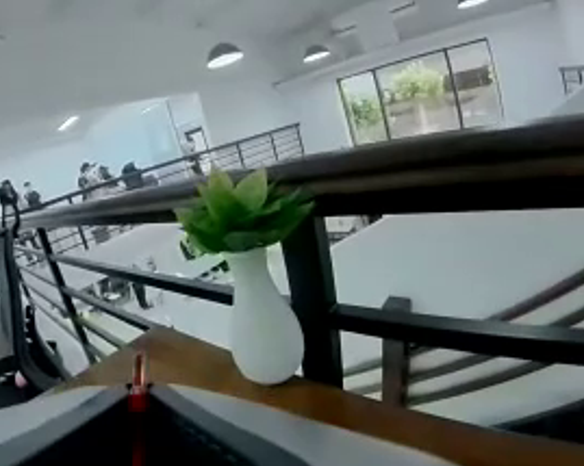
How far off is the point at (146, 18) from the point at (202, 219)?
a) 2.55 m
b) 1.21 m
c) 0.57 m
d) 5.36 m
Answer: d) 5.36 m
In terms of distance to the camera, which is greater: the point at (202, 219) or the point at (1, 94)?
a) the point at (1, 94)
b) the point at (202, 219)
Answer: a) the point at (1, 94)
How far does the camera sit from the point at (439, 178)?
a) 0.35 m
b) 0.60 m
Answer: a) 0.35 m
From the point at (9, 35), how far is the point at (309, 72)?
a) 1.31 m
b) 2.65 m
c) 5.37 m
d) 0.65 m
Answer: c) 5.37 m
